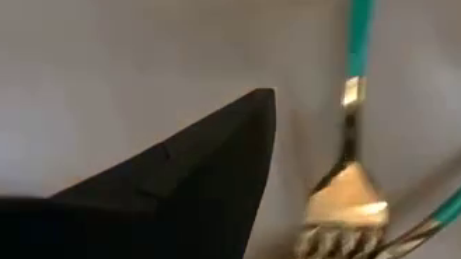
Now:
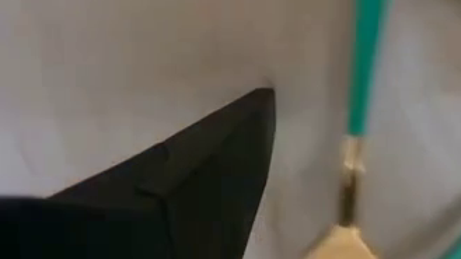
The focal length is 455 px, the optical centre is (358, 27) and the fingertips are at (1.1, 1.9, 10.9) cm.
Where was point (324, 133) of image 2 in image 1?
[327, 71]
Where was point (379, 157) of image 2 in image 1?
[380, 87]
